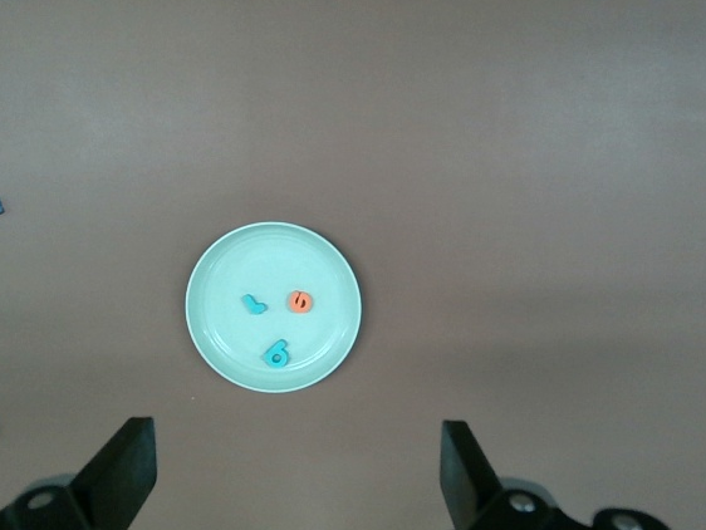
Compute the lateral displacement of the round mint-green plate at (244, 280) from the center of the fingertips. left 90 millimeters
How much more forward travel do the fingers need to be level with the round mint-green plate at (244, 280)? 402 millimeters
